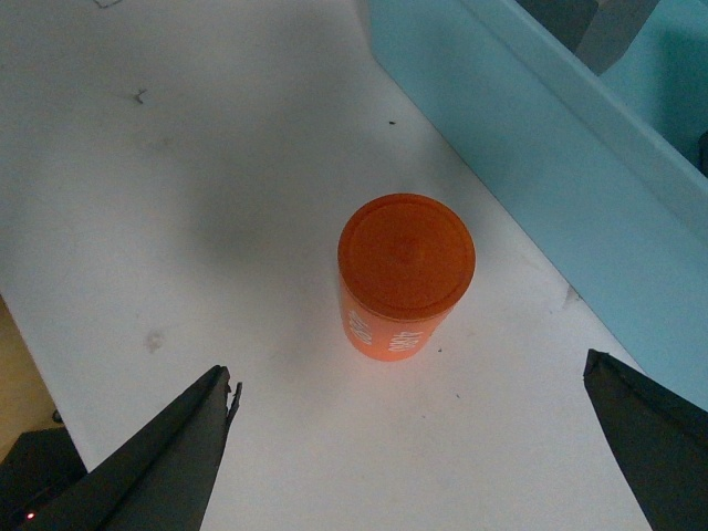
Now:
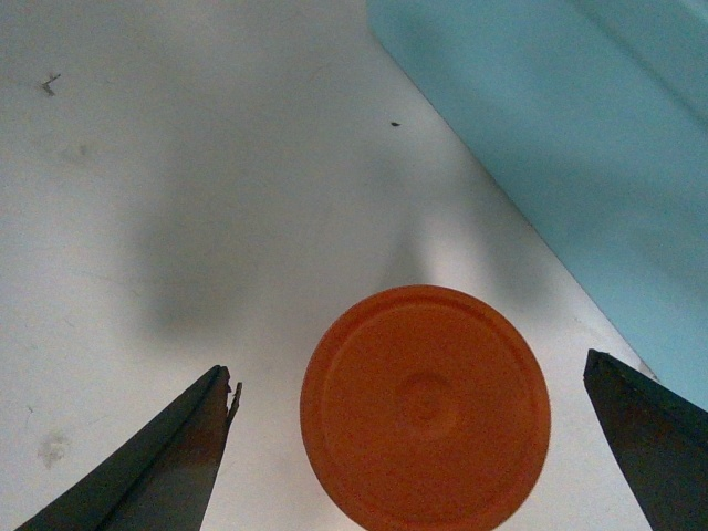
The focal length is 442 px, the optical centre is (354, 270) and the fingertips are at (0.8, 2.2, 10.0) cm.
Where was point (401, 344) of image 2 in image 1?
[394, 222]
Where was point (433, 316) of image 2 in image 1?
[413, 209]
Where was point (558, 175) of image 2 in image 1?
[499, 149]
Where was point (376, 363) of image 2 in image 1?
[379, 231]
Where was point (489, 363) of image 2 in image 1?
[442, 233]
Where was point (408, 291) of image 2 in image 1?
[398, 196]
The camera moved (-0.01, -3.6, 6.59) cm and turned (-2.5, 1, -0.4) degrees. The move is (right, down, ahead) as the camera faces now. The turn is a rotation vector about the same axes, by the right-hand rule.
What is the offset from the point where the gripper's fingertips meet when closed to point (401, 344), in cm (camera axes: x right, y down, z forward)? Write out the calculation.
Same point in image 1: (394, 222)
Lens distortion: small
Corrected for the turn = (394, 222) rotated by (2.5, -1, 0.4) degrees = (387, 203)
Shift in y = 203 - 344 = -141 px
Pixels from centre = 203 - 270 = -67 px
Depth = (focal length * move down - pixels from centre * move ahead) / shift = (442 * (-3.6) - (-67) * 6.59) / (-141) = (-1591.2 - (-441.53)) / (-141) = -1149.67 / (-141) = 8.2 cm
Right of the camera = (x - centre x) * depth / focal length = (401 - 354) * 8.2 / 442 = 0.9 cm
Down from the camera = (y - centre y) * depth / focal length = (344 - 270) * 8.2 / 442 = 1.4 cm
Offset = (right, down, depth) - fingertips = (0.9, 1.4, 8.2) - (0.8, 2.2, 10.0) = (0.1, -0.8, -1.8) cm
Would the fingertips close on that exact spot? maybe
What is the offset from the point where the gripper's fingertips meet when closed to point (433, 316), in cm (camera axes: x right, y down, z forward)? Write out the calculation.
Same point in image 1: (413, 209)
Lens distortion: small
Corrected for the turn = (413, 209) rotated by (2.5, -1, 0.4) degrees = (406, 190)
Shift in y = 190 - 316 = -126 px
Pixels from centre = 190 - 270 = -80 px
Depth = (focal length * move down - pixels from centre * move ahead) / shift = (442 * (-3.6) - (-80) * 6.59) / (-126) = (-1591.2 - (-527.2)) / (-126) = -1064 / (-126) = 8.4 cm
Right of the camera = (x - centre x) * depth / focal length = (433 - 354) * 8.4 / 442 = 1.5 cm
Down from the camera = (y - centre y) * depth / focal length = (316 - 270) * 8.4 / 442 = 0.9 cm
Offset = (right, down, depth) - fingertips = (1.5, 0.9, 8.4) - (0.8, 2.2, 10.0) = (0.7, -1.3, -1.6) cm
Would the fingertips close on that exact spot? no
